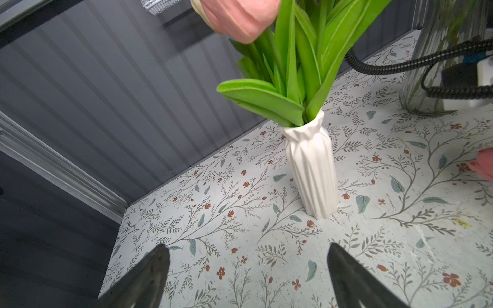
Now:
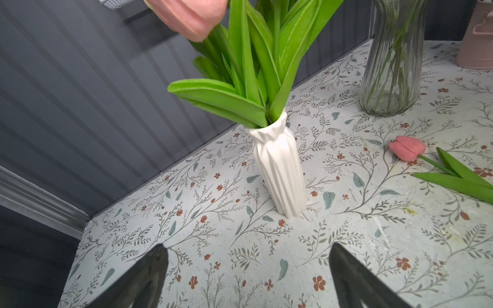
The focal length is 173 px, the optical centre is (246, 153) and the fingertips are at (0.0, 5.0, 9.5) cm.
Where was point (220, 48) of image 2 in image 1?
[262, 48]
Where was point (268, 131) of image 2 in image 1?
[304, 130]
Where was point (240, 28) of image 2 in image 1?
[287, 28]
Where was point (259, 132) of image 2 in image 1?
[295, 130]
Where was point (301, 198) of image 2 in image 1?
[332, 200]
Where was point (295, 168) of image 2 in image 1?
[329, 168]
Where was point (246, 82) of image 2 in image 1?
[288, 81]
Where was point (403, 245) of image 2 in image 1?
[451, 259]
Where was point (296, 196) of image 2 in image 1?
[328, 197]
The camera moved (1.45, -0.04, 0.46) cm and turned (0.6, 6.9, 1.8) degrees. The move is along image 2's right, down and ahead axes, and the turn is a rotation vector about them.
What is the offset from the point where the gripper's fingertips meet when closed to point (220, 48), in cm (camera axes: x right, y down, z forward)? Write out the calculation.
In image 1: (262, 48)
Lens distortion: small
Corrected for the turn = (262, 48) rotated by (-0.6, -6.9, -1.8) degrees = (238, 51)
Shift in x = 238 - 220 = 18 px
Pixels from centre = 238 - 246 = -8 px
Depth = (focal length * move right - pixels from centre * move ahead) / shift = (173 * 1.45 - (-8) * 0.46) / 18 = (250.85 - (-3.68)) / 18 = 254.53 / 18 = 14.1 cm
Right of the camera ~ -2.1 cm
Down from the camera ~ -8.0 cm
From the fingertips = (right, down, depth) - fingertips = (-2.1, -8.0, 14.1) - (0.0, 5.0, 9.5) = (-2.1, -13.0, 4.6) cm
Is that point where the fingertips would close? no
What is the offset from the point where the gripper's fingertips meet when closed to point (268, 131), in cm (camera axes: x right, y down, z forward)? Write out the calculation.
In image 1: (304, 130)
Lens distortion: small
Corrected for the turn = (304, 130) rotated by (-0.6, -6.9, -1.8) degrees = (281, 131)
Shift in x = 281 - 268 = 13 px
Pixels from centre = 281 - 246 = 35 px
Depth = (focal length * move right - pixels from centre * move ahead) / shift = (173 * 1.45 - 35 * 0.46) / 13 = (250.85 - 16.1) / 13 = 234.75 / 13 = 18.1 cm
Right of the camera = (x - centre x) * depth / focal length = (268 - 246) * 18.1 / 173 = 2.3 cm
Down from the camera = (y - centre y) * depth / focal length = (131 - 153) * 18.1 / 173 = -2.3 cm
From the fingertips = (right, down, depth) - fingertips = (2.3, -2.3, 18.1) - (0.0, 5.0, 9.5) = (2.3, -7.3, 8.6) cm
Is that point where the fingertips would close? no
